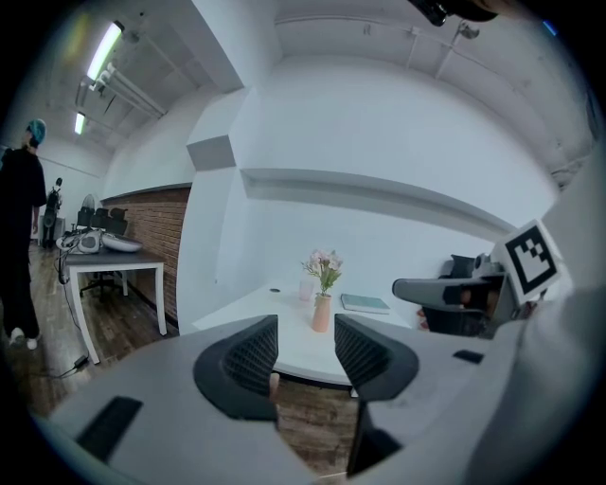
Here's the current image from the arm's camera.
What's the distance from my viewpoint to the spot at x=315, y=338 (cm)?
It's 40.6 centimetres away.

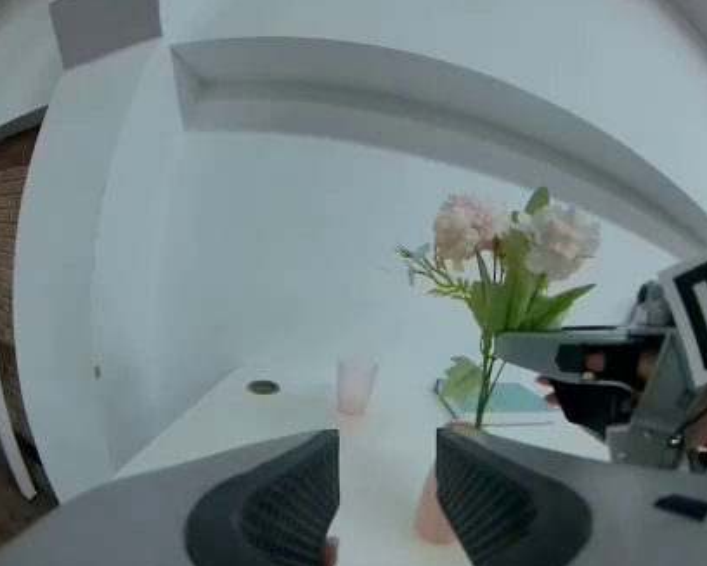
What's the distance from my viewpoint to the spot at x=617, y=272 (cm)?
It's 58.8 centimetres away.

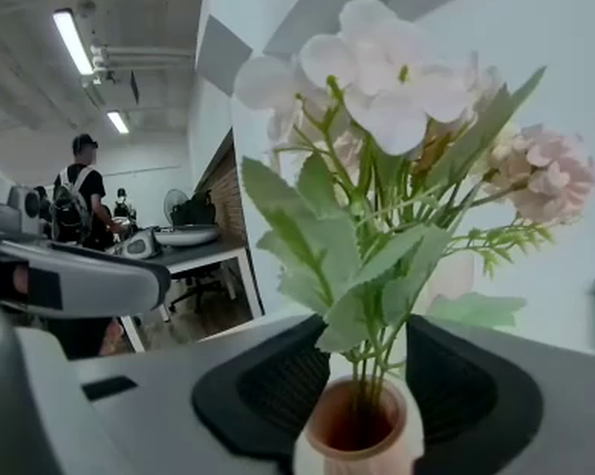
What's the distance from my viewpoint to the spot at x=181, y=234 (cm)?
It's 146.1 centimetres away.

